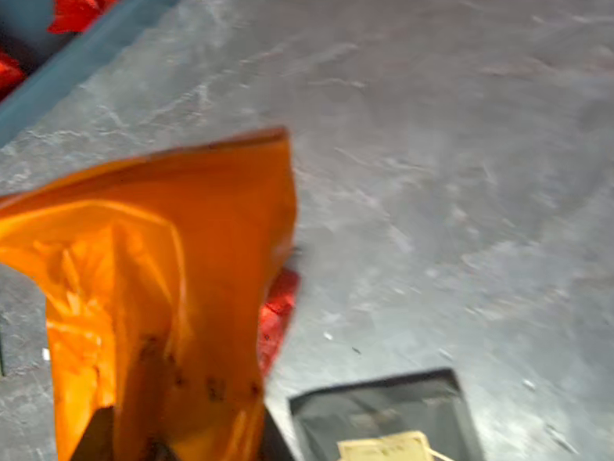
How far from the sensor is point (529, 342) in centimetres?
26.0

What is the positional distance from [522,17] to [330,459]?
205 millimetres

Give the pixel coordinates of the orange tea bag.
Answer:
[146, 264]

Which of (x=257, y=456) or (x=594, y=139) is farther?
(x=594, y=139)

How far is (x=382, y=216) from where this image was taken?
26.0 cm

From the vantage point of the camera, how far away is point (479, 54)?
240mm

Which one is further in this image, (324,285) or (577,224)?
(324,285)

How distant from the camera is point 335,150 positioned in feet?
0.843

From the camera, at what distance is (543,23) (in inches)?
9.22

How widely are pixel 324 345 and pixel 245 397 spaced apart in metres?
0.198

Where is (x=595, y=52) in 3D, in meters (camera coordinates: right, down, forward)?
(0.109, -0.068, 0.234)

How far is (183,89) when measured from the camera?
263mm

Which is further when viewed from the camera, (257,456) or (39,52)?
(39,52)

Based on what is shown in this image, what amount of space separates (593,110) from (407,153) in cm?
6.9

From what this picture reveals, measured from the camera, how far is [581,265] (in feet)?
0.823

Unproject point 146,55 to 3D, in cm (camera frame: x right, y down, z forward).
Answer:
(-8.5, -8.7, 26.3)

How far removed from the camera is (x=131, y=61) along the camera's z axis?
0.265 meters

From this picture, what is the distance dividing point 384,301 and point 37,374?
0.211 metres
